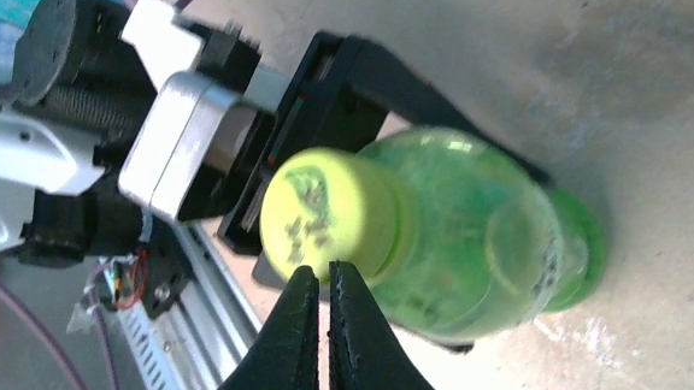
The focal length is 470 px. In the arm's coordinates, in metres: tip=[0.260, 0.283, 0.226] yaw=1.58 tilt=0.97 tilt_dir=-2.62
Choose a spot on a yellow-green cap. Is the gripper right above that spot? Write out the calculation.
Yellow-green cap: pixel (334, 205)
Spot straight below the gripper: (388, 286)
Error right in the image ≈ 0.003 m
Error up in the image ≈ 0.016 m
Image right, in the arm's axes = (cos(yaw), sin(yaw)) = (cos(1.58), sin(1.58)) = (-0.009, 1.000)
Image up, in the arm's axes = (-sin(yaw), cos(yaw)) = (-1.000, -0.009)
Move = error right · image right + error up · image up = 0.003 · (-0.009, 1.000) + 0.016 · (-1.000, -0.009) = (-0.016, 0.003) m
Target = tip + move = (0.260, 0.283) + (-0.016, 0.003) = (0.244, 0.286) m
Length of the move = √((-0.016)² + 0.003²) = 0.016 m
Lined up (within 0.02 m)? 0.016 < 0.02, so yes
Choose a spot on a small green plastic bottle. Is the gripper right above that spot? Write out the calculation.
Small green plastic bottle: pixel (463, 249)
Spot straight below the gripper: (388, 286)
Error right in the image ≈ 0.015 m
Error up in the image ≈ 0.009 m
Image right, in the arm's axes = (cos(yaw), sin(yaw)) = (cos(1.58), sin(1.58)) = (-0.009, 1.000)
Image up, in the arm's axes = (-sin(yaw), cos(yaw)) = (-1.000, -0.009)
Move = error right · image right + error up · image up = 0.015 · (-0.009, 1.000) + 0.009 · (-1.000, -0.009) = (-0.009, 0.015) m
Target = tip + move = (0.260, 0.283) + (-0.009, 0.015) = (0.251, 0.298) m
Length of the move = √((-0.009)² + 0.015²) = 0.017 m
Lined up (within 0.02 m)? 0.017 < 0.02, so yes
